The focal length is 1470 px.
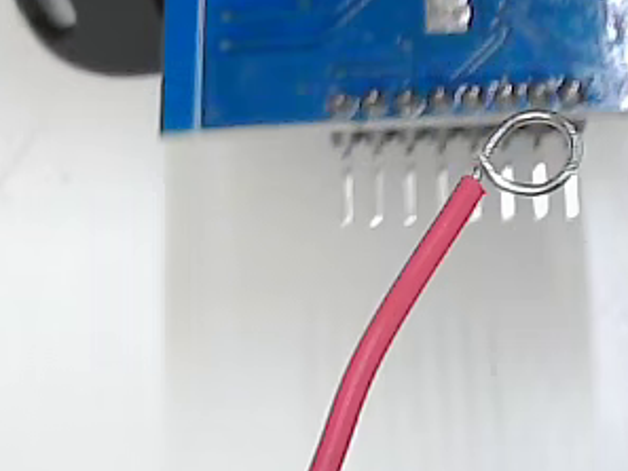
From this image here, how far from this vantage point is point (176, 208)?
317 millimetres

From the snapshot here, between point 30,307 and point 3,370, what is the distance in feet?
0.050

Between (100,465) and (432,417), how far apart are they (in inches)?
2.74

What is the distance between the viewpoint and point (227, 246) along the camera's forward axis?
313mm

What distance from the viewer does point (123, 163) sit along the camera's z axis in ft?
1.060

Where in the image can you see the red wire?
[368, 360]

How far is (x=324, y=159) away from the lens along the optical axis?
317 millimetres

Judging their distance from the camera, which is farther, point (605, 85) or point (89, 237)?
point (89, 237)

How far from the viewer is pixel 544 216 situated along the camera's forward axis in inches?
12.06

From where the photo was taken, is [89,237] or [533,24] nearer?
[533,24]

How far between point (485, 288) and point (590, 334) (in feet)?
0.079

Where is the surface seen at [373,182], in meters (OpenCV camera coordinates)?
(0.013, -0.011, 0.314)

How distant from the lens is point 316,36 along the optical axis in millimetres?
238

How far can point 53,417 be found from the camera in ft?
0.995

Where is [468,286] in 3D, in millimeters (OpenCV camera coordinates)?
(32, 11, 303)

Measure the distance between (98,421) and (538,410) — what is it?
91 millimetres

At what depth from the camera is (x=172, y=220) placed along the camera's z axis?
0.316 m
